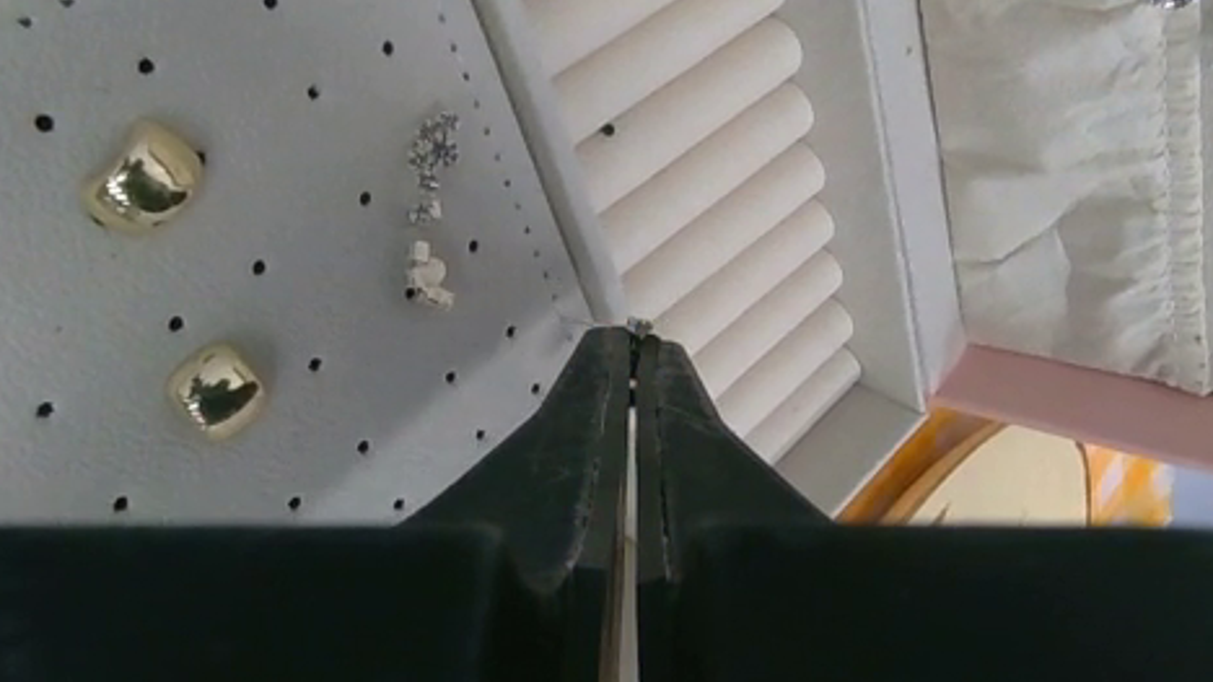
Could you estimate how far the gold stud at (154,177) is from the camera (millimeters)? Approximately 113 millimeters.
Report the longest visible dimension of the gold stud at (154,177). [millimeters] Approximately 13 millimeters.
